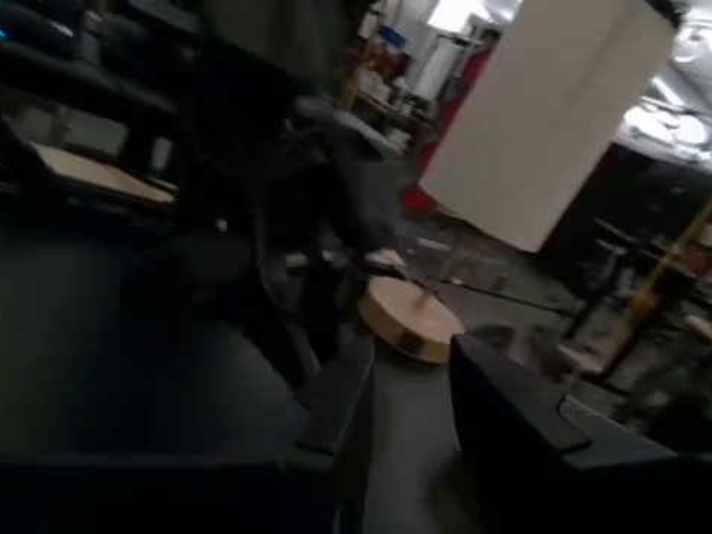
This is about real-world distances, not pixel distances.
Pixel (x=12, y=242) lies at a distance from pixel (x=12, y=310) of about nine centimetres.
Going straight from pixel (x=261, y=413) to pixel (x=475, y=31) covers four hundred ninety-one centimetres.
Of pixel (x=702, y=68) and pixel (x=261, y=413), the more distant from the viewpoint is pixel (x=702, y=68).
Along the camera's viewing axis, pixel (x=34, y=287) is thirty-six centimetres out.
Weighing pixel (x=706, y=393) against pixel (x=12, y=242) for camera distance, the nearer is pixel (x=12, y=242).
